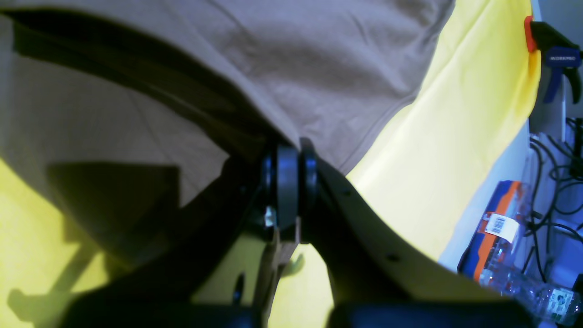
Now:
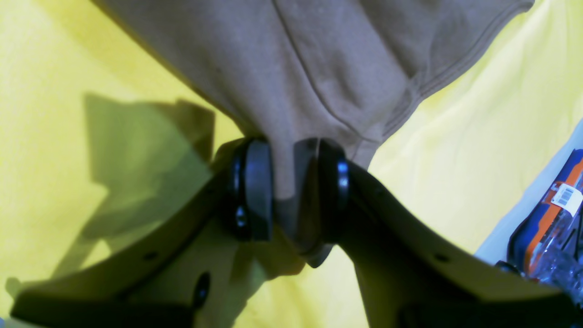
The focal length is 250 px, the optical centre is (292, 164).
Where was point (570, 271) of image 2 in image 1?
[530, 290]
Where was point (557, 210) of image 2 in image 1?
[492, 238]
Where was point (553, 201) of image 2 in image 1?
[486, 230]
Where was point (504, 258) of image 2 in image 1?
hidden
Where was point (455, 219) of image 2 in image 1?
hidden
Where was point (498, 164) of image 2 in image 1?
[421, 217]
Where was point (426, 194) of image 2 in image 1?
hidden
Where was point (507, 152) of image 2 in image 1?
[424, 206]
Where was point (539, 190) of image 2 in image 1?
[472, 224]
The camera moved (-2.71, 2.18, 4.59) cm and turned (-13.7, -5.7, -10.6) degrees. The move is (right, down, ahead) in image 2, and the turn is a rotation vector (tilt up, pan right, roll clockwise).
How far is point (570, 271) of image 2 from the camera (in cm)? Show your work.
Match in image 1: (530, 290)
Lens distortion: too large to triangulate
Depth by eye: about 39.9 cm
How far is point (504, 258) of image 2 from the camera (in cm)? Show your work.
Match in image 1: hidden, so can't triangulate
Depth by eye: about 35.6 cm
